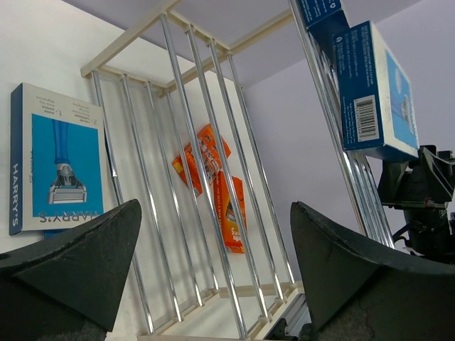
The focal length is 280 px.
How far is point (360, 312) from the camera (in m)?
0.073
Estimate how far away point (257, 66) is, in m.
0.903
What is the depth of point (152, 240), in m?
0.489
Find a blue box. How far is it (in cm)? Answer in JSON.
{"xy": [324, 15], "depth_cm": 25.5}
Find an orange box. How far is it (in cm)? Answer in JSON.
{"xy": [225, 212], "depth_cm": 66.0}
